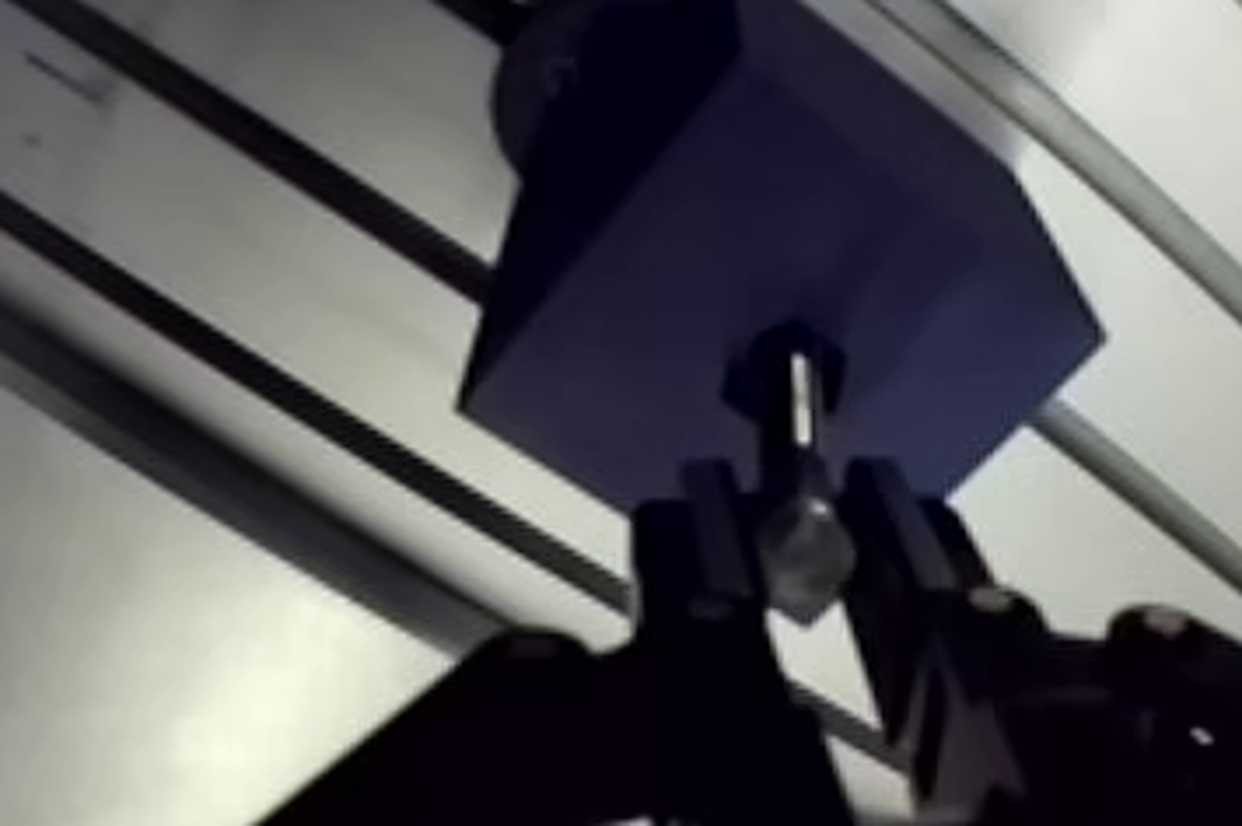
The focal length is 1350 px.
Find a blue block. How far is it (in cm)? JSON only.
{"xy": [760, 197], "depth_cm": 19.1}
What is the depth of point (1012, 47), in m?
0.244
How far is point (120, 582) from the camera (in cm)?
31.8
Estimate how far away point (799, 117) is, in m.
0.185
